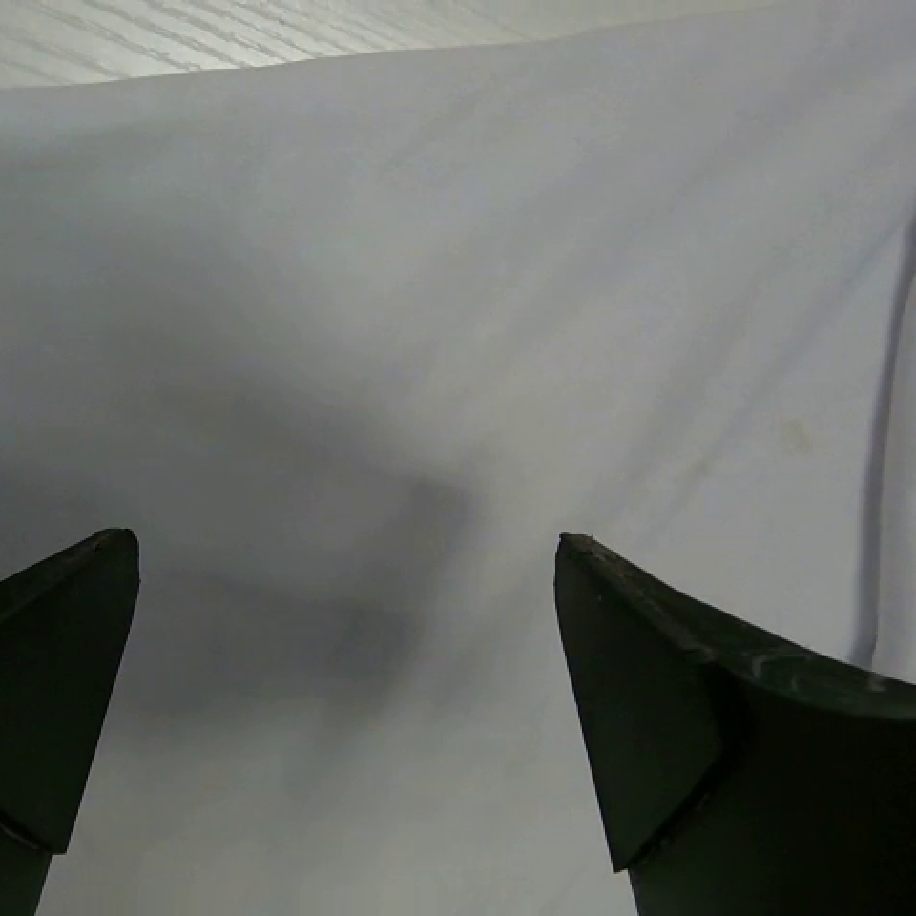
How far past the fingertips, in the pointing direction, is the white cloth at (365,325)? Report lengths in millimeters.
54
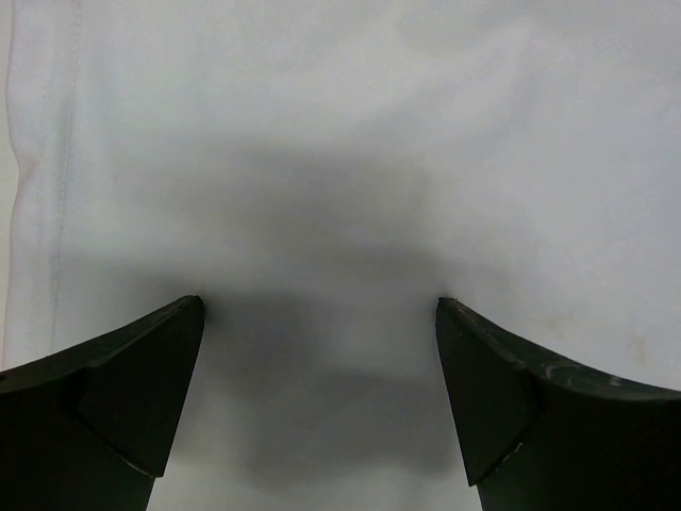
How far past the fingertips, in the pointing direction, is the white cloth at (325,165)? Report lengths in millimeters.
35
